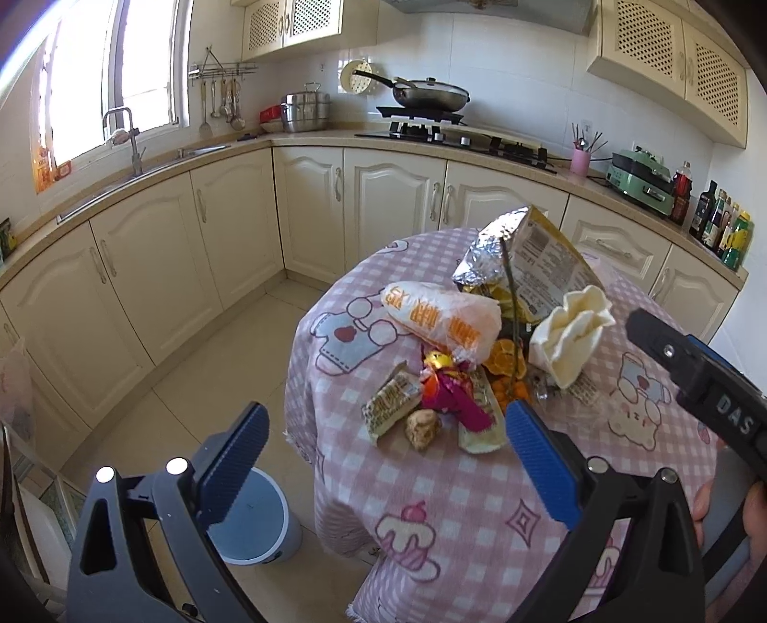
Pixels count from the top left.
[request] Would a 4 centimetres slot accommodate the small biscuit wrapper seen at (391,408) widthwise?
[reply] yes
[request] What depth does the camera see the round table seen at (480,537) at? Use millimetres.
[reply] Roughly 137 millimetres.
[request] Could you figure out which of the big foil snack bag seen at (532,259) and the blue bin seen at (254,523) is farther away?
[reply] That's the blue bin.
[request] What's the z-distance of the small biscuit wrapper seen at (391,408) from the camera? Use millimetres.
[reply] Roughly 198 millimetres from the viewpoint.
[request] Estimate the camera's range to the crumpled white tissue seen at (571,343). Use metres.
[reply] I'd estimate 0.174 metres.
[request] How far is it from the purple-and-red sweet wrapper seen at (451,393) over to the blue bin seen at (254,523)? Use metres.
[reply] They're about 0.743 metres apart.
